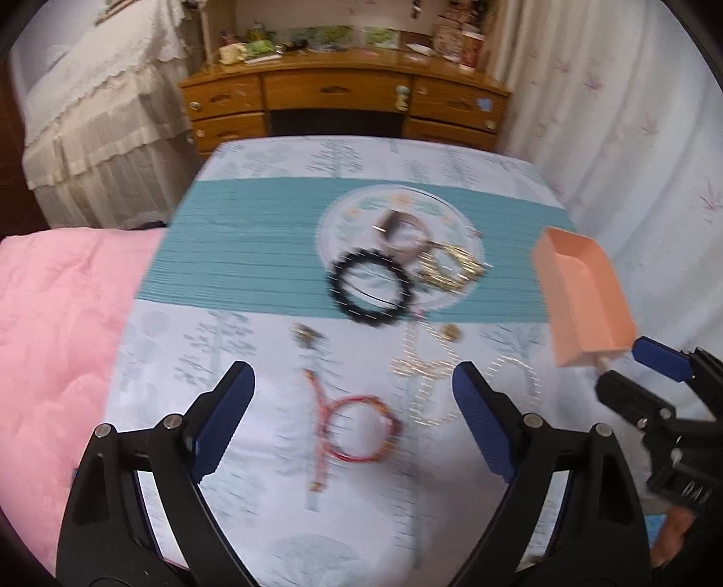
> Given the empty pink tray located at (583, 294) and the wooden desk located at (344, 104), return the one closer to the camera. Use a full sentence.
Between the empty pink tray located at (583, 294) and the wooden desk located at (344, 104), the one more in the foreground is the empty pink tray.
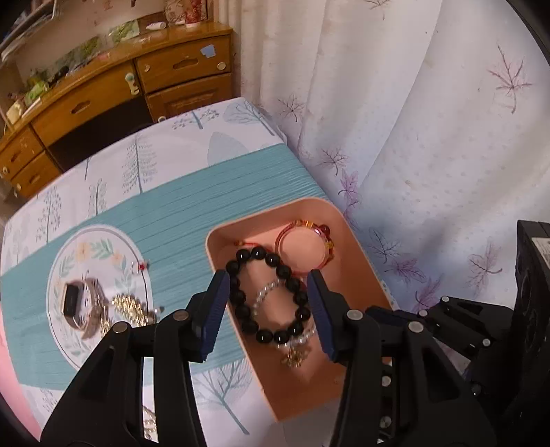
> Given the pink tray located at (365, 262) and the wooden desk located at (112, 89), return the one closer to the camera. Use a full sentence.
Between the pink tray located at (365, 262) and the wooden desk located at (112, 89), the one more in the foreground is the pink tray.
